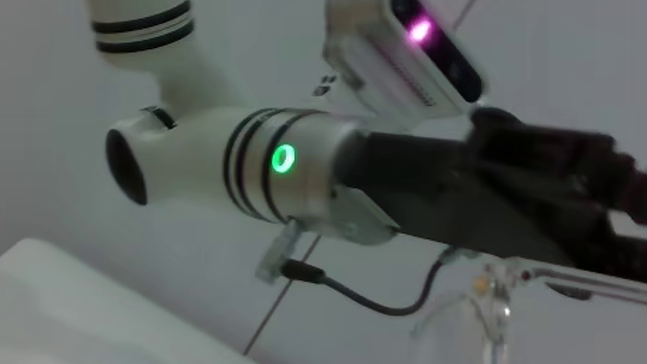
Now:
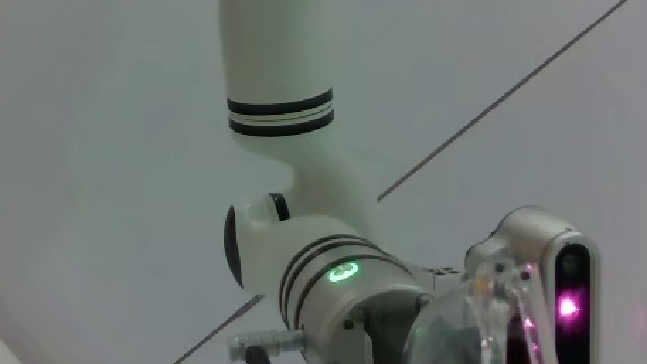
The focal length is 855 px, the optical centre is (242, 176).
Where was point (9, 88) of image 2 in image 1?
[65, 72]
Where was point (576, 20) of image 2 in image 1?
out of view
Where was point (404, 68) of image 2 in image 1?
out of view
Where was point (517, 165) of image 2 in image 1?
out of view
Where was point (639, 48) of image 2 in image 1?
out of view
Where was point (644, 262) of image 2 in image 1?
out of view
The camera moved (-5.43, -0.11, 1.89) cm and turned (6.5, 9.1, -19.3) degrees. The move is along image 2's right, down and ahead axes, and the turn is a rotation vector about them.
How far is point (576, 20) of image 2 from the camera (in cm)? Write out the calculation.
Same point in image 1: out of view, so can't triangulate
Depth ≈ 72.1 cm
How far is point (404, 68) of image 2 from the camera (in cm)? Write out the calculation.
Same point in image 1: out of view, so can't triangulate
Depth ≈ 71.8 cm
